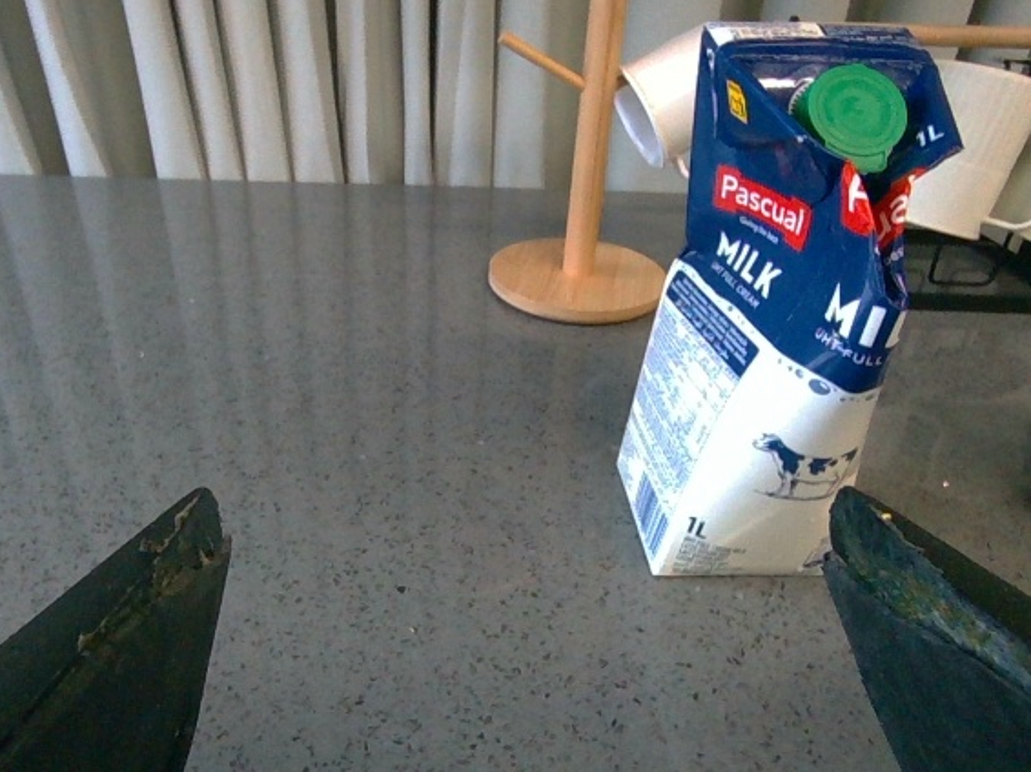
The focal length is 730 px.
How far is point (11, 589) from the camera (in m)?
0.28
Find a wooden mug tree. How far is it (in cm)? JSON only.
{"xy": [576, 279], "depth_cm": 50.9}
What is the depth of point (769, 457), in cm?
24.0
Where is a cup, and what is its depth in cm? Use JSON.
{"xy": [951, 197], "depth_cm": 44.5}
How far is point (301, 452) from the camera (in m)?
0.35
